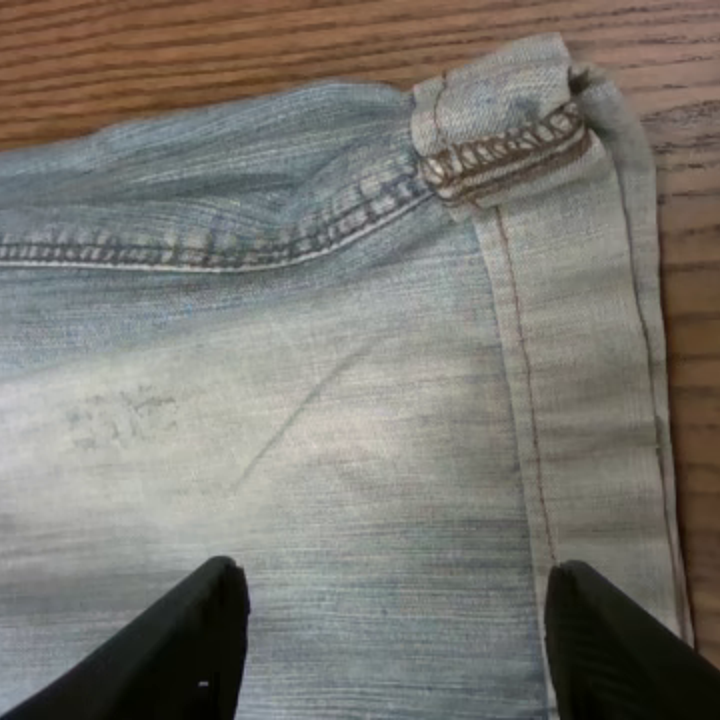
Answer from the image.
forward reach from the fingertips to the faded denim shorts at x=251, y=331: 9.2 centimetres
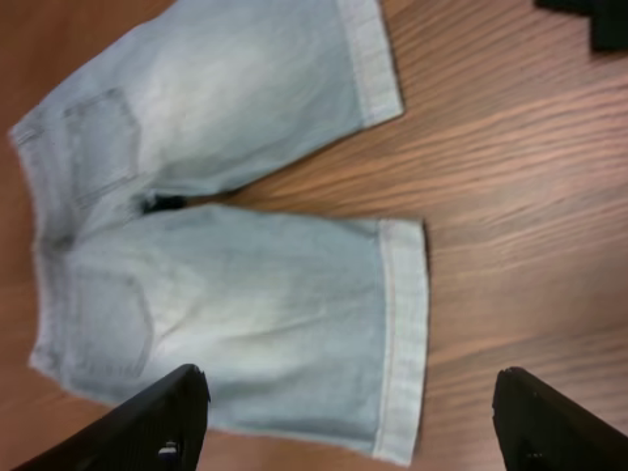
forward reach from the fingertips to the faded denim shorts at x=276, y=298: 27.3 centimetres
